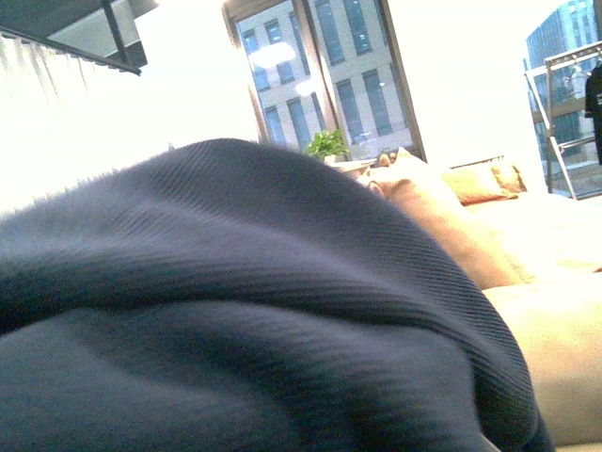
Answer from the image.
the spot at (375, 403) vs the spot at (395, 179) farther	spot at (395, 179)
estimated 3D distance, the spot at (72, 241) to the spot at (135, 373) (cm)	2.7
the spot at (72, 241) distance from lens (cm)	6.8
Euclidean the spot at (395, 179)–the spot at (430, 381) (cm)	67.0
estimated depth of the spot at (135, 373) (cm)	6.0
estimated depth of the spot at (262, 364) (cm)	6.0
the spot at (492, 377) z distance from camera (cm)	7.3
distance camera to the spot at (430, 381) (cm)	6.3
